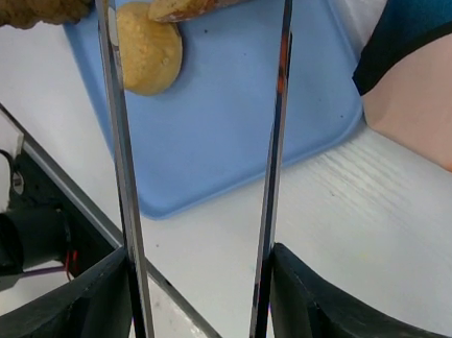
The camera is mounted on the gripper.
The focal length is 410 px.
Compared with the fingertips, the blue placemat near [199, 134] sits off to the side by 0.007 meters left.
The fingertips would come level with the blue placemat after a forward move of 0.159 meters.
